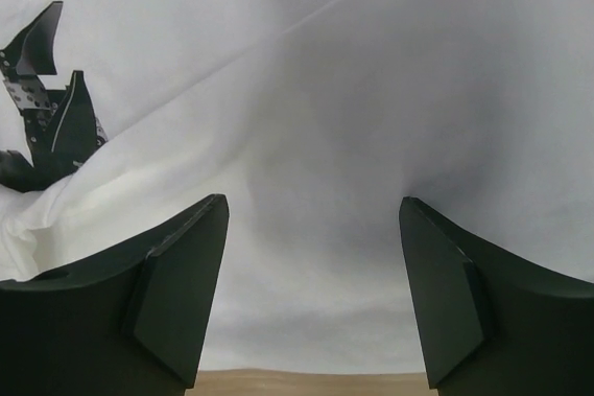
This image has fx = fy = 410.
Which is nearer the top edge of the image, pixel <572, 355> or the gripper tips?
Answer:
The gripper tips.
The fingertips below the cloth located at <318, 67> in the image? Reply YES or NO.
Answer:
YES.
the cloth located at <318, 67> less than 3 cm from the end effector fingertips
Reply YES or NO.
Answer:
NO.
